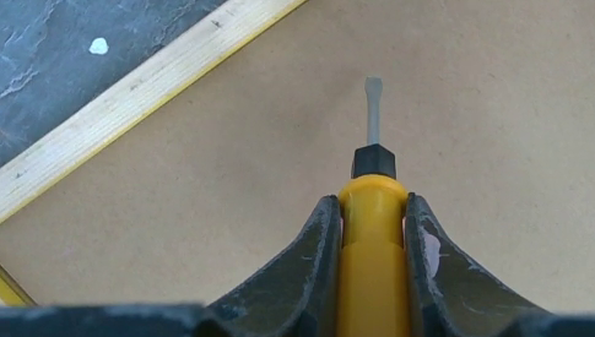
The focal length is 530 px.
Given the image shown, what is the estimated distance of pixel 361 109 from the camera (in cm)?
20.7

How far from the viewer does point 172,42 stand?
0.652 ft

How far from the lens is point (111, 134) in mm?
207

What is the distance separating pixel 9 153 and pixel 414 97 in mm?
163

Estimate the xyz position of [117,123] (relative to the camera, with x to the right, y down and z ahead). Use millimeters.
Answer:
(-65, -17, 206)

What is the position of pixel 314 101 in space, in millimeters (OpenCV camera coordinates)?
(7, -26, 207)

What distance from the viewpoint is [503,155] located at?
0.207m

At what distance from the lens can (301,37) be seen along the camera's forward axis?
0.664 ft

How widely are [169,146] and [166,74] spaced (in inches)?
1.16

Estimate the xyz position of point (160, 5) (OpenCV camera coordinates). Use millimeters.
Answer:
(-52, -63, 212)

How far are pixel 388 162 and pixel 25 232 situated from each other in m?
0.158

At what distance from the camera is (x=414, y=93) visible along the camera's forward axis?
204 mm

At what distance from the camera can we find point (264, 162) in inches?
8.44

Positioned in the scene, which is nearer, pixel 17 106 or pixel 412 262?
pixel 412 262

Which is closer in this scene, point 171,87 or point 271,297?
point 271,297

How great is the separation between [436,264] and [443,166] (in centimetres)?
12.3

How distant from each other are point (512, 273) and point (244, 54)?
0.143 metres

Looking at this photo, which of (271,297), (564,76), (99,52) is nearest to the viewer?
(271,297)

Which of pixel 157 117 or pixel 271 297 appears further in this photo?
pixel 157 117

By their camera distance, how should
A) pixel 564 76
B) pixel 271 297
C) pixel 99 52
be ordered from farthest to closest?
pixel 99 52 → pixel 564 76 → pixel 271 297

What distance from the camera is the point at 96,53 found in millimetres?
218

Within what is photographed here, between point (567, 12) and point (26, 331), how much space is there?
0.211 meters

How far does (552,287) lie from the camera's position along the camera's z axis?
0.715 feet
